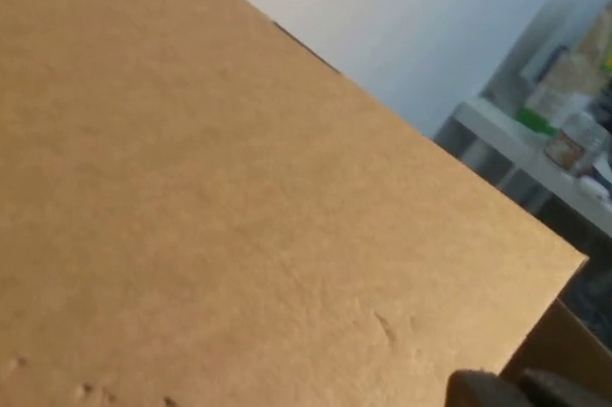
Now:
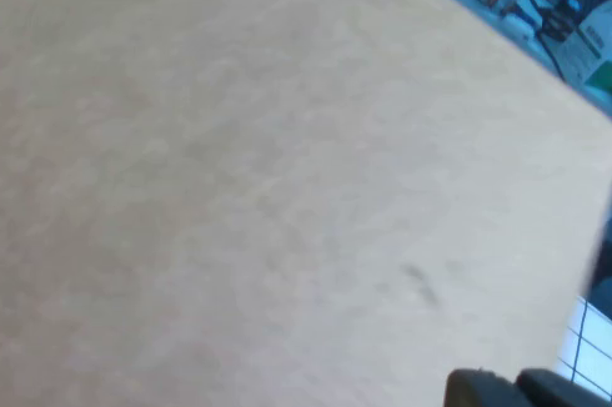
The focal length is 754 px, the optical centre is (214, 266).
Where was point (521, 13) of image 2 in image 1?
[597, 175]
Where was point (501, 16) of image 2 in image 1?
[577, 178]
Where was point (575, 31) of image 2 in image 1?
out of view
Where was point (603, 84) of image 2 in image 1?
out of view
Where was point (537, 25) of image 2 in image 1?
out of view
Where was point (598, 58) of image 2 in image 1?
out of view
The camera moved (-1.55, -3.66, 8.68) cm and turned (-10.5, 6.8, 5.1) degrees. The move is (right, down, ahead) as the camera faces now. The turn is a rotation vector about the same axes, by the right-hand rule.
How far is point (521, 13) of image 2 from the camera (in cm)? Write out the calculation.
Match in image 1: (597, 175)
Lens distortion: small
Without the rotation = (597, 175) rotated by (10.5, -6.8, -5.1) degrees = (488, 8)
Disparity in x = 488 - 521 = -33 px
Pixels from centre = 488 - 214 = 274 px
Depth = (focal length × move right - pixels from centre × move ahead) / disparity = (754 × (-1.55) - 274 × 8.68) / (-33) = (-1168.7 - 2378.32) / (-33) = -3547.02 / (-33) = 107.5 cm
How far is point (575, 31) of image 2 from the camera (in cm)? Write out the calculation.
Match in image 1: out of view, so can't triangulate
Depth ≈ 104.8 cm
